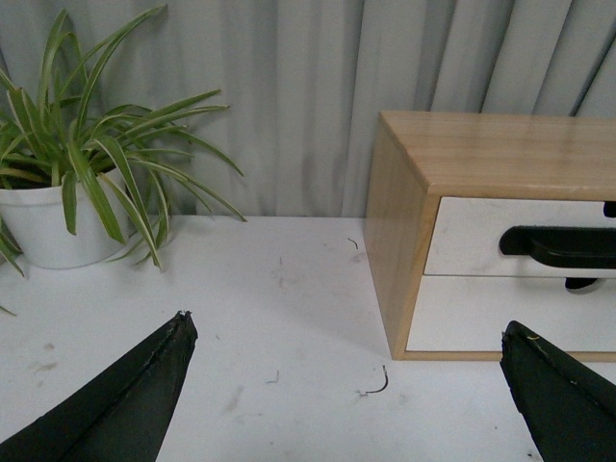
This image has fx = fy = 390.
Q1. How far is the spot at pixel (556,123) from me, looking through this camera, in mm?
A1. 518 mm

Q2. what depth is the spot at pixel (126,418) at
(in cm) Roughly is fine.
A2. 7 cm

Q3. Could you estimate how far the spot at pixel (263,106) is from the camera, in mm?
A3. 592 mm

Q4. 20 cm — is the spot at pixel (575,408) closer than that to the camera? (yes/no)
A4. yes

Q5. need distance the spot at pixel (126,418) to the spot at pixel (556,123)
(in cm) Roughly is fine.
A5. 61 cm

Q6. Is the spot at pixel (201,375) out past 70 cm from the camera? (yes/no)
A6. no

